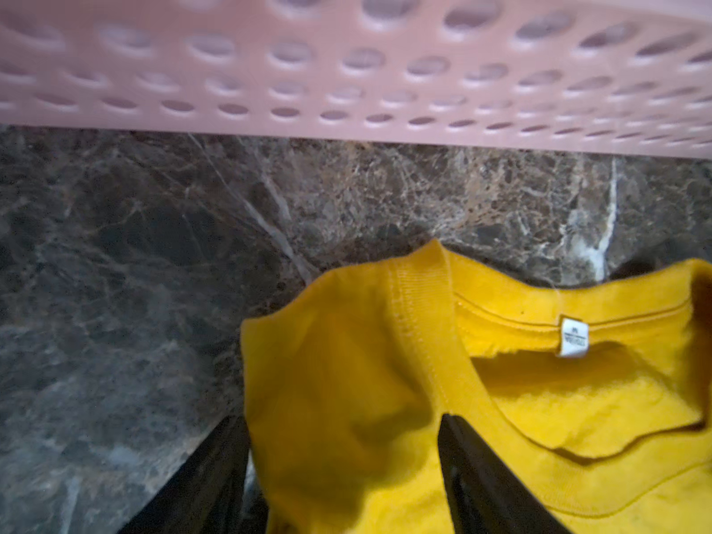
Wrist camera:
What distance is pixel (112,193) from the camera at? approximately 9.6 cm
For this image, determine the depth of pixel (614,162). approximately 14.9 cm
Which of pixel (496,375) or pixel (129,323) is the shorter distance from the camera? pixel (129,323)
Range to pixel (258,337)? approximately 10.3 cm
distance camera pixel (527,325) approximately 13.4 cm
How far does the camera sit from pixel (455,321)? approximately 11.0 cm
